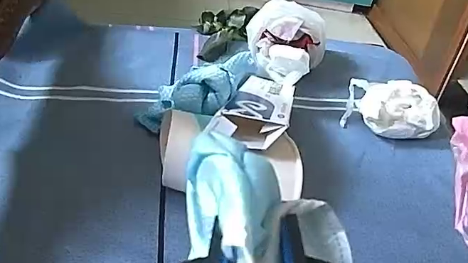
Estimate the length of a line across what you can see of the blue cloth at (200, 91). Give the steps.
Physical span ≈ 11.0 cm
Endpoints: (144, 126), (254, 59)
Span in the image = √((254 - 144)² + (126 - 59)²) = 129 px
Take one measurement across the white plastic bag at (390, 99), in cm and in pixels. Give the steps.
Physical span ≈ 4.9 cm
Endpoints: (389, 137), (392, 80)
Span in the image = √((392 - 389)² + (137 - 80)²) = 57 px
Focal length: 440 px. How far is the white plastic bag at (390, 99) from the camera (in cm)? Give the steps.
Depth = focal length × physical span / span in the image = 440 × 4.9 / 57 = 37.8 cm
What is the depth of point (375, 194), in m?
0.320
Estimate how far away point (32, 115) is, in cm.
32.5
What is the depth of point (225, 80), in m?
0.339
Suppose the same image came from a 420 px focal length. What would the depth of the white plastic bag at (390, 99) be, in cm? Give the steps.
Depth = focal length × physical span / span in the image = 420 × 4.9 / 57 = 36.1 cm
